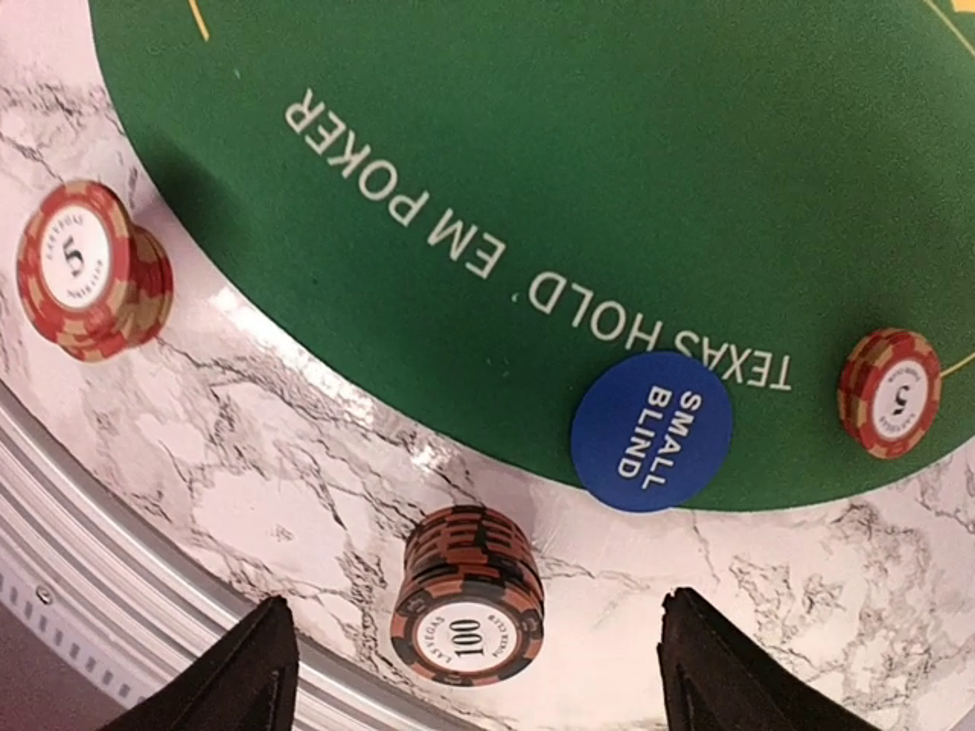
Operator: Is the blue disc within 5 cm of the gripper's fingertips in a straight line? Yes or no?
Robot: No.
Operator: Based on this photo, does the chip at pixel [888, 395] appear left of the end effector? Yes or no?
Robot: No.
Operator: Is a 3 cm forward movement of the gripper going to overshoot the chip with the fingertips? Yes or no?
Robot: No.
